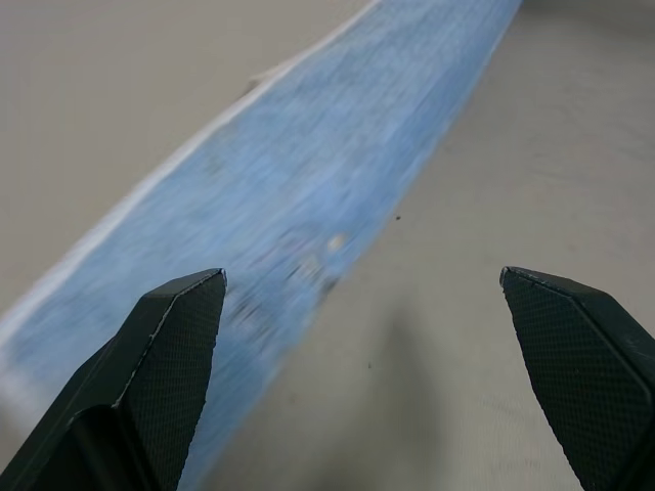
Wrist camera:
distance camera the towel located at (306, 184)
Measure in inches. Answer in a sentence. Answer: It's 5.8 inches away.
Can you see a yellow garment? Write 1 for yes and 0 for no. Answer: 0
